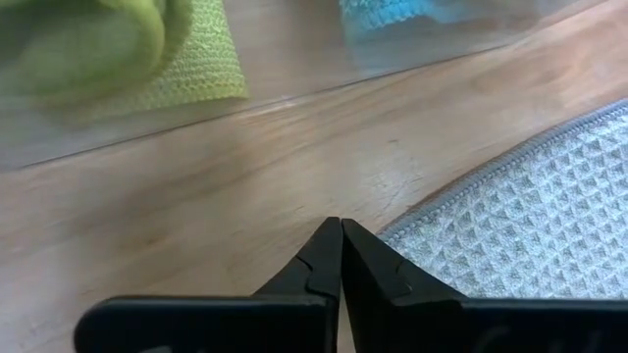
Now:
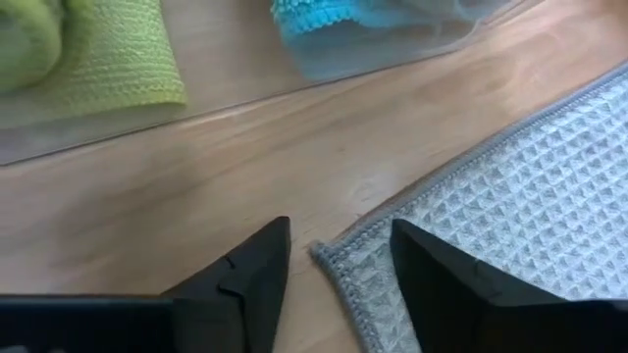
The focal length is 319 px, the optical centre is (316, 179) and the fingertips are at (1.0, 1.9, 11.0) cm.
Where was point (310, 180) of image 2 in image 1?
[361, 171]
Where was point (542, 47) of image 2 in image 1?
[603, 36]
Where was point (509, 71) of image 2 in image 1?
[568, 59]
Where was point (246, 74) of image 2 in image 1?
[301, 67]
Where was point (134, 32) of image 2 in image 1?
[200, 23]
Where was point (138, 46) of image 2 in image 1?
[204, 39]
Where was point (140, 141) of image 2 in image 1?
[200, 131]
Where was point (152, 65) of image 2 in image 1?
[217, 59]
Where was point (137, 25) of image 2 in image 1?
[203, 15]
